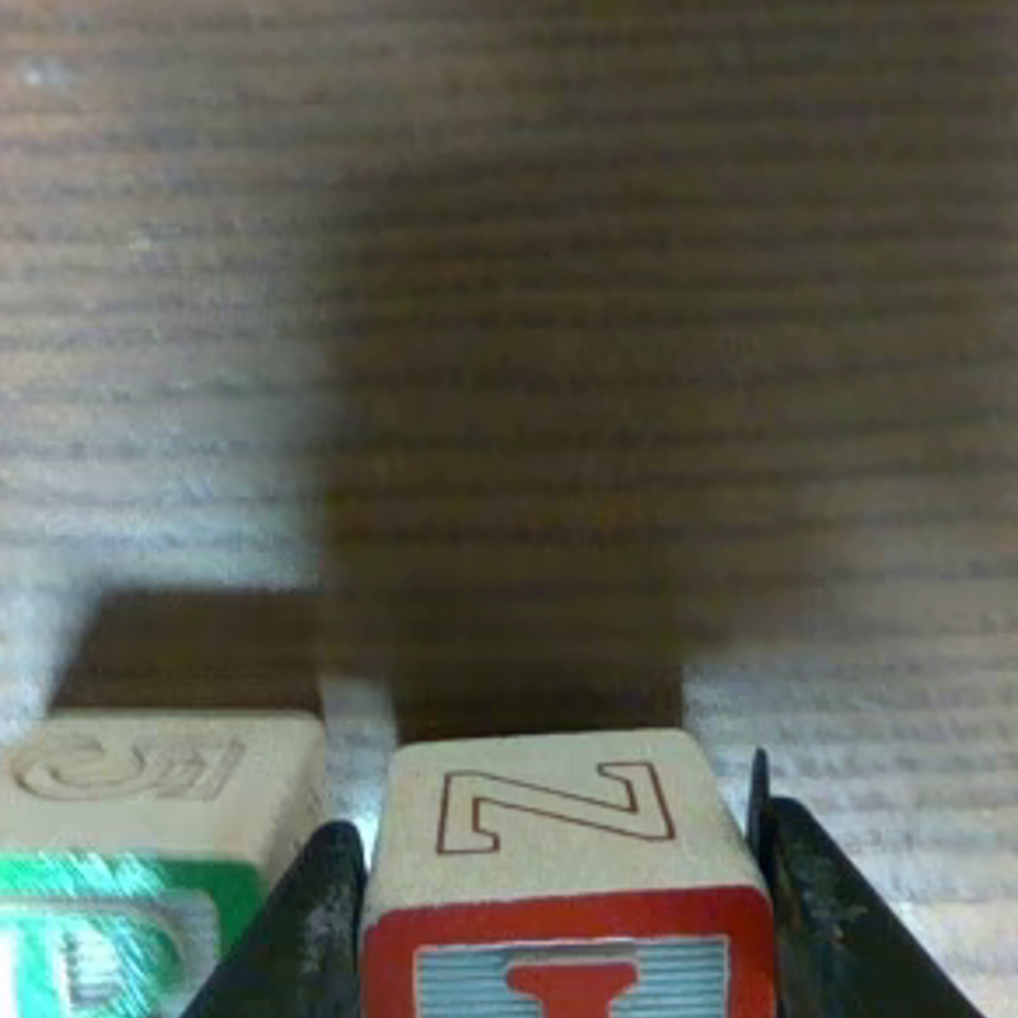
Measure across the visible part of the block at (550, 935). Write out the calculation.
True span: about 2.9 cm
Edges: (365, 935), (771, 935)
Span in pixels = 771 - 365 = 406 px
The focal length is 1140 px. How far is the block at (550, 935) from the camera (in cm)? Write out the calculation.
Depth = focal length * true span / span in pixels = 1140 * 2.9 / 406 = 8.1 cm
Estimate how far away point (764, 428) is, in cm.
11.3
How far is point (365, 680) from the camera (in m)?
0.12
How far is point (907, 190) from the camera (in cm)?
10.9
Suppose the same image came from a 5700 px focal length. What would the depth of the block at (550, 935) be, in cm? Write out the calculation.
Depth = focal length * true span / span in pixels = 5700 * 2.9 / 406 = 40.7 cm
